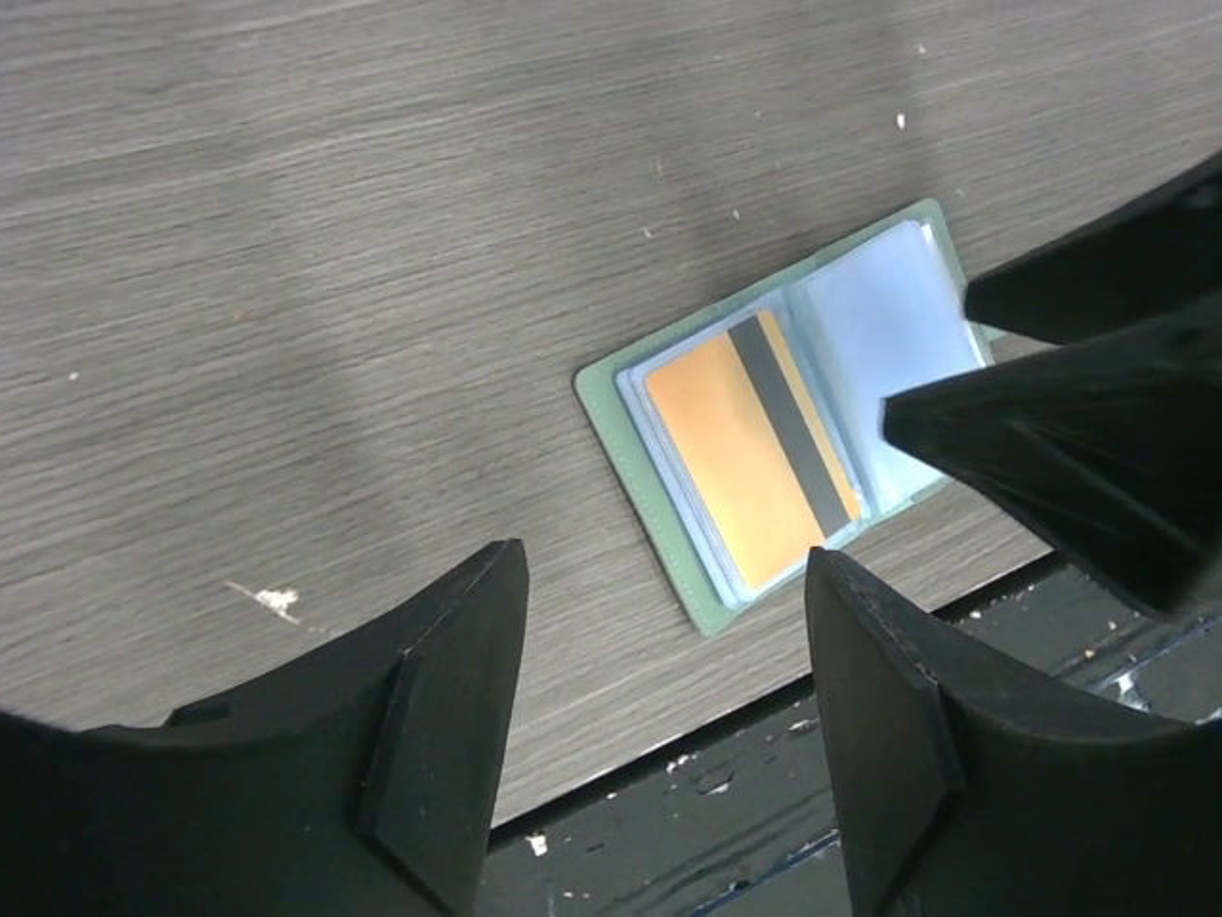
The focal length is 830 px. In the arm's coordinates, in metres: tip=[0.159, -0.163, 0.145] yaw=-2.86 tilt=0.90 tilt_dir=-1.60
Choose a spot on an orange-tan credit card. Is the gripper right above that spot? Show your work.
Orange-tan credit card: pixel (730, 400)
Where the gripper would land: (518, 504)
Offset right in the image ≈ 0.072 m
Offset up in the image ≈ 0.035 m
Image right, in the arm's axes = (cos(yaw), sin(yaw)) = (cos(-2.86), sin(-2.86)) = (-0.961, -0.278)
Image up, in the arm's axes = (-sin(yaw), cos(yaw)) = (0.278, -0.961)
Move = offset right × image right + offset up × image up = 0.072 × (-0.961, -0.278) + 0.035 × (0.278, -0.961) = (-0.059, -0.054) m
Goal = tip + move = (0.159, -0.163) + (-0.059, -0.054) = (0.100, -0.217) m
Length of the move = √((-0.059)² + (-0.054)²) = 0.080 m
Lined up (within 0.02 m)? 0.080 ≥ 0.02, so no
